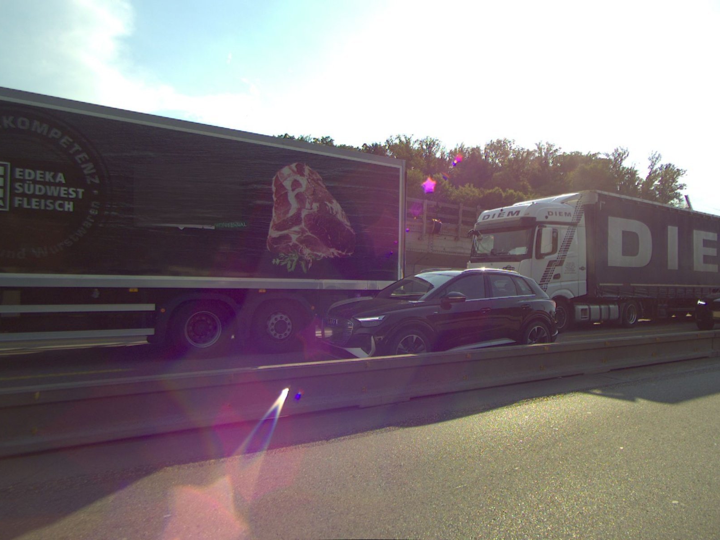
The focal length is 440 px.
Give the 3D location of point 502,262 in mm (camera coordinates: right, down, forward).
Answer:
(4001, -209, 12253)

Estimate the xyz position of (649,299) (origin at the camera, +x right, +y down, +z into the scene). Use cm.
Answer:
(1023, 100, 1536)

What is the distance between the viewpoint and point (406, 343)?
637 cm

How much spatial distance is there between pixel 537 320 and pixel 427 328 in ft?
8.32

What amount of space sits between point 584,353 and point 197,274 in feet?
21.2

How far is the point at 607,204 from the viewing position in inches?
530

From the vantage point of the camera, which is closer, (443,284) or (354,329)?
(354,329)

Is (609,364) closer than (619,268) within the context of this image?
Yes

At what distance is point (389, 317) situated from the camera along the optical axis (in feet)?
21.6

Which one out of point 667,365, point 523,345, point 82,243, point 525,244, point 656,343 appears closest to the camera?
point 523,345

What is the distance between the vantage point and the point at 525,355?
6373 millimetres

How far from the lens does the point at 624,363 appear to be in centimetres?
733

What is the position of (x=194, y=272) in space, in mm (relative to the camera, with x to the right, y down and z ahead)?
(-2746, 41, 7453)

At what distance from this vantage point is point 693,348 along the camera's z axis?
8.58 m

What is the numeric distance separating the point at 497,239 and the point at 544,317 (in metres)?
6.34

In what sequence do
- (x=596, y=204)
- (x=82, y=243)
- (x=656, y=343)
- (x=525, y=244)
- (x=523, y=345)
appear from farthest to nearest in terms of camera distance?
(x=596, y=204), (x=525, y=244), (x=656, y=343), (x=82, y=243), (x=523, y=345)

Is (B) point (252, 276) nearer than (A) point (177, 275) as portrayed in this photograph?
No

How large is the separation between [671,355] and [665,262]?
28.8 feet

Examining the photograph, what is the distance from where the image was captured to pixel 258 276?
26.2 feet

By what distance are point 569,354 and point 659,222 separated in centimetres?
1126

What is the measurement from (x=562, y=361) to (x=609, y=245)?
8.49 metres

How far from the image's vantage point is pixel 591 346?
712 cm

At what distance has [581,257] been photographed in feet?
42.2
